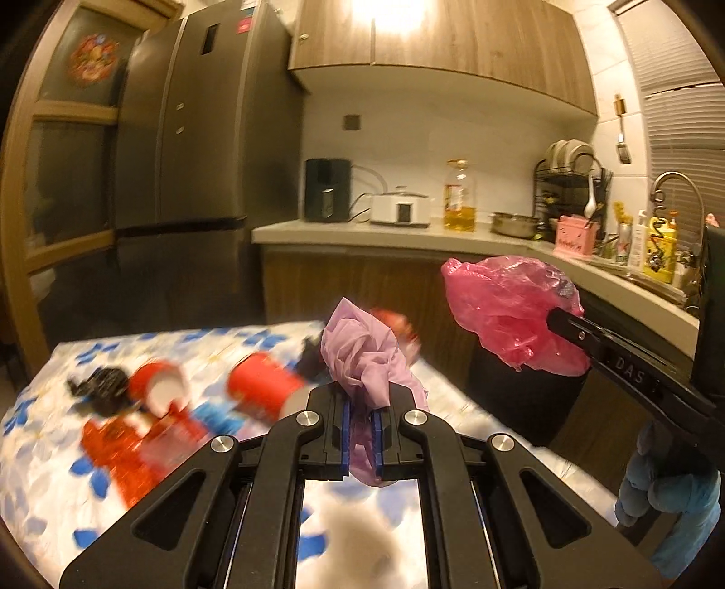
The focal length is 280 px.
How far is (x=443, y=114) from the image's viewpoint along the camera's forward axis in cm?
122.1

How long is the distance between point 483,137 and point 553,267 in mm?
1449

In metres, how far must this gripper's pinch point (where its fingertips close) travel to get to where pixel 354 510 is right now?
0.167

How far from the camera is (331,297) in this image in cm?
100.6

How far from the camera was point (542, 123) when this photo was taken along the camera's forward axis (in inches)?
44.93

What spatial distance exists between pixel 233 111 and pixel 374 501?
1.013 m

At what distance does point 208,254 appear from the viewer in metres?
0.852

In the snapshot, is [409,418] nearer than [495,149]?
Yes

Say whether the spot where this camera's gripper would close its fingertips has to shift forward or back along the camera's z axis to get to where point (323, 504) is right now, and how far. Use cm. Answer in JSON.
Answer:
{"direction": "forward", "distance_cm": 6.6}

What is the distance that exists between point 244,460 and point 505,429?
34.2 centimetres

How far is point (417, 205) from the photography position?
3.643 ft

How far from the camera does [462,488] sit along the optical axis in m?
0.050

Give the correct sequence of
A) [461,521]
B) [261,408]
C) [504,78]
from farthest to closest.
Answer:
[504,78] > [261,408] > [461,521]

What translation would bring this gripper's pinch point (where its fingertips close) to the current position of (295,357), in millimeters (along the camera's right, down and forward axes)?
(-106, 65, 312)

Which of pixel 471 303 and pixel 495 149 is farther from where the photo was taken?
pixel 495 149

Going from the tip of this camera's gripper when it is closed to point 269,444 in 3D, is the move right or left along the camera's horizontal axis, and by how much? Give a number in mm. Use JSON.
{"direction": "left", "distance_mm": 25}

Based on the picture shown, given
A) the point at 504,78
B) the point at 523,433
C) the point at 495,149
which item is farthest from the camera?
the point at 495,149

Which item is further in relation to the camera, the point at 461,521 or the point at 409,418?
the point at 409,418

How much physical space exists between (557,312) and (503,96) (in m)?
1.425

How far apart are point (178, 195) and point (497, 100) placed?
5.035ft

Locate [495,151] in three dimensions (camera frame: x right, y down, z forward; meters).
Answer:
(0.739, -0.791, 1.253)

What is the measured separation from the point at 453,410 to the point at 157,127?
125.2cm

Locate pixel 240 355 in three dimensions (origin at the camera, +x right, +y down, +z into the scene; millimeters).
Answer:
(-195, 96, 422)

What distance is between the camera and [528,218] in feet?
3.686

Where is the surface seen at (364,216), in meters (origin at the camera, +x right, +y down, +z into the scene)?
(0.020, -0.395, 1.348)

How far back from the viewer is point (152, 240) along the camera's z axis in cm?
85.4

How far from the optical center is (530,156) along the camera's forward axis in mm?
1230
